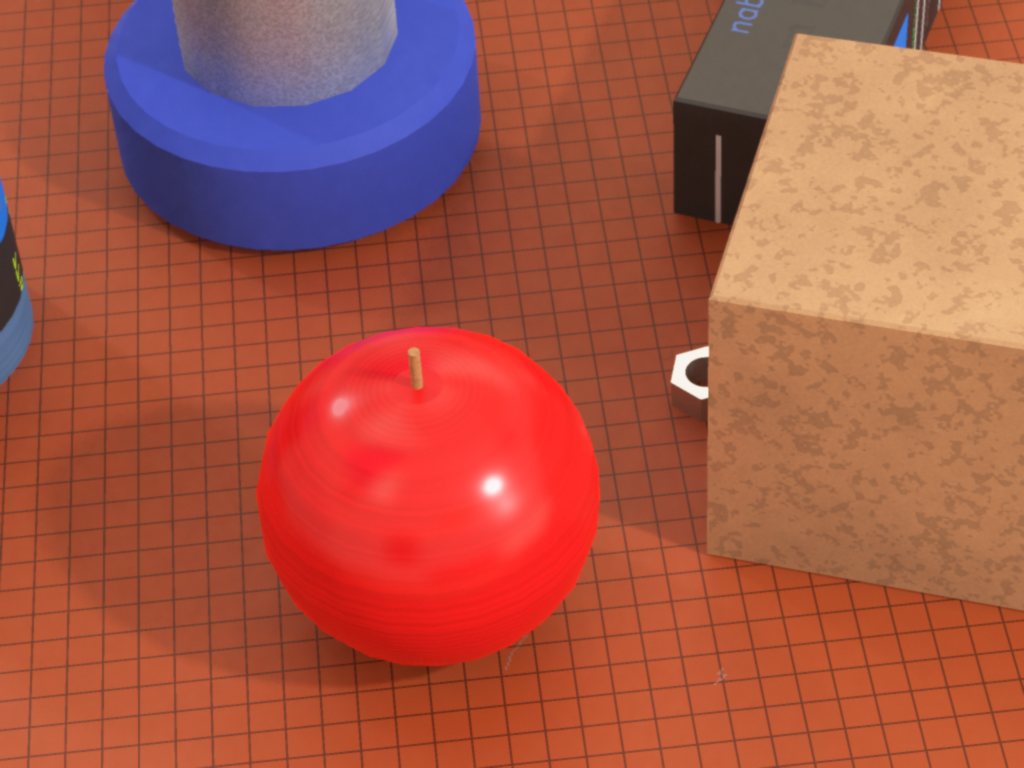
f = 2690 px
[INFO] camera proximity pixel (401, 188) vs pixel (927, 309): pixel (927, 309)
[INFO] pixel (537, 474) camera depth (centimetres): 56.9
[INFO] pixel (953, 686) depth (from camera) (centimetres): 59.7
[INFO] which farther pixel (879, 269) vs pixel (23, 289): pixel (23, 289)
[INFO] pixel (702, 68) z-depth (centimetres): 68.8
[INFO] d(pixel (927, 309), pixel (702, 68)) (centimetres): 14.8
[INFO] distance pixel (23, 289) to pixel (537, 474) (centimetres): 17.6
[INFO] pixel (401, 188) to pixel (953, 686) dist (centimetres): 20.1
